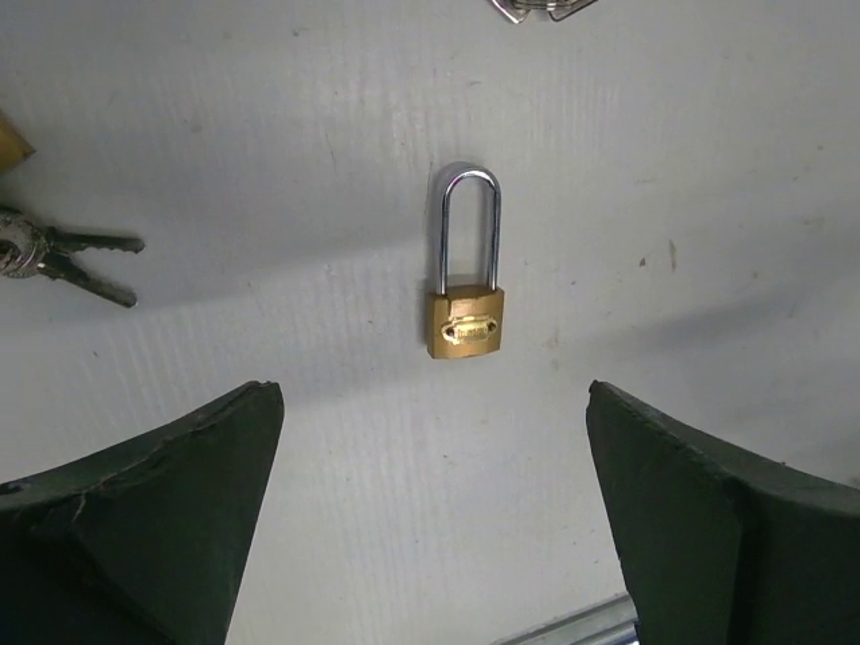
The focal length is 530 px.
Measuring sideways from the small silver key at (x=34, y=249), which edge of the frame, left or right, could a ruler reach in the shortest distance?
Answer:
left
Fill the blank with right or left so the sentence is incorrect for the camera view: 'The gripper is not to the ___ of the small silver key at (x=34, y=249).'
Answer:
right
